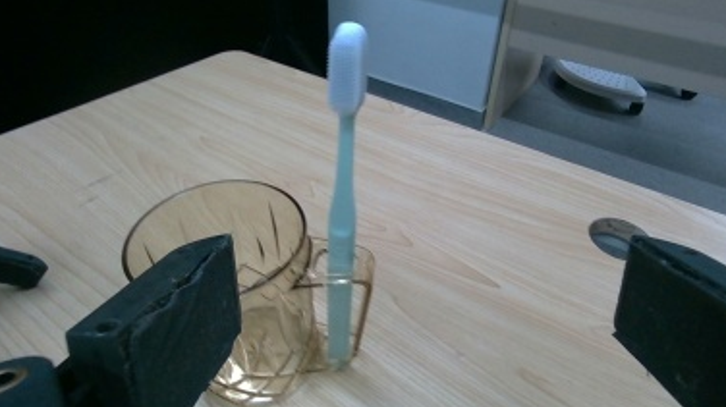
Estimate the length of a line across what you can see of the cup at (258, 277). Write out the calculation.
Real size ≈ 12.5 cm
Edges: (192, 188), (325, 368)
Apparent size = √((325 − 192)² + (368 − 188)²) = 224 px
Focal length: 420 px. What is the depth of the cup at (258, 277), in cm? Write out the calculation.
Distance = focal length × real size / apparent size = 420 × 12.5 / 224 = 23.4 cm
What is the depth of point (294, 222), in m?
0.206
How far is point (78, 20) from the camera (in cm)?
107.8
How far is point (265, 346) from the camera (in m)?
0.201
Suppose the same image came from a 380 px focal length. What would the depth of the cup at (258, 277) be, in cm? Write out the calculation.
Distance = focal length × real size / apparent size = 380 × 12.5 / 224 = 21.2 cm
